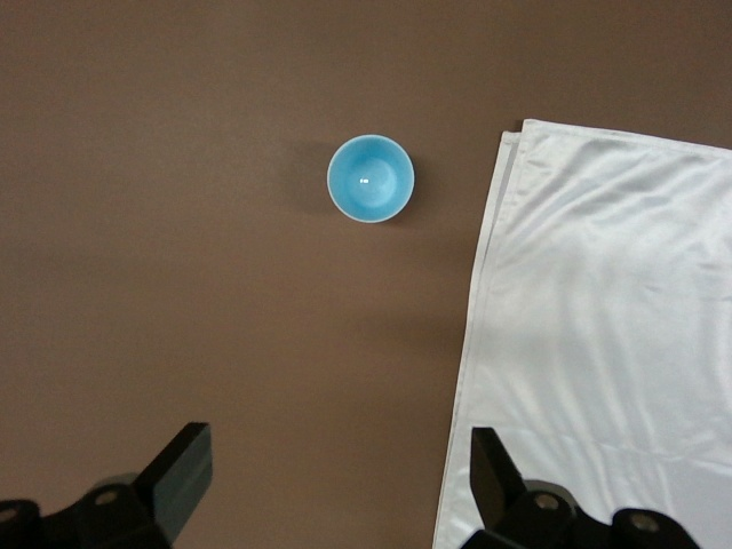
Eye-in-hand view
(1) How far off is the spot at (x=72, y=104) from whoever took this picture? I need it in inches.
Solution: ~18.4 in.
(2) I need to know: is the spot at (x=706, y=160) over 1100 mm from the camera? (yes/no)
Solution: No.
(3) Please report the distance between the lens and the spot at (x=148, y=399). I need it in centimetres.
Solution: ~52.0 cm.
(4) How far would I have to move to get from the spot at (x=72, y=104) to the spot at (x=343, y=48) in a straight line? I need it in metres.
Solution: ~0.294 m.
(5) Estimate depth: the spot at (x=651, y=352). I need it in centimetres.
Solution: ~49.7 cm.
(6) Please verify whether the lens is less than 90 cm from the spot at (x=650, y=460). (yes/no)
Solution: Yes.
